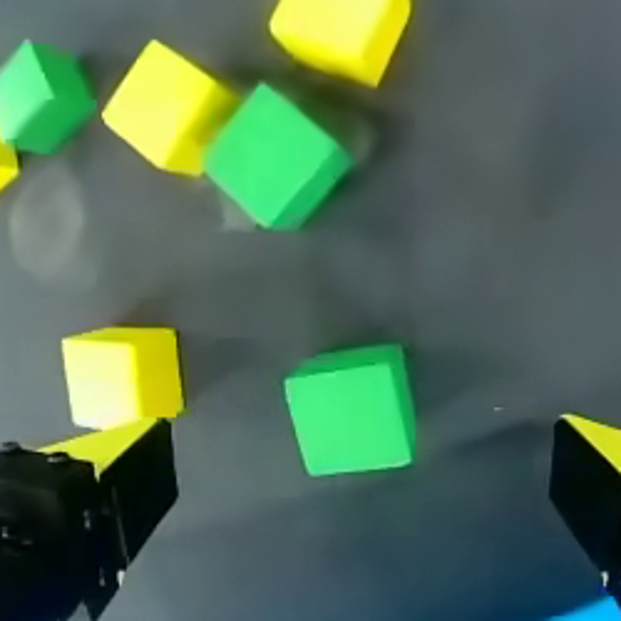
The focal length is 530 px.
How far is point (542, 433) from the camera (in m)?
0.151
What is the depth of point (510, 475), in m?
0.152
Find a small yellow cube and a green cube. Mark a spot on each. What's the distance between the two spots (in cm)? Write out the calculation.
Small yellow cube: pixel (170, 108), depth ≈ 13.9 cm
Green cube: pixel (351, 406), depth ≈ 12.9 cm
Difference across the image ≈ 9.6 cm
Depth difference = 13.9 - 12.9 = 1.0 cm
Total distance = √(difference across the image² + depth difference²) = √(9.6² + 1.0²) = 9.7 cm
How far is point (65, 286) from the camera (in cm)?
17.8
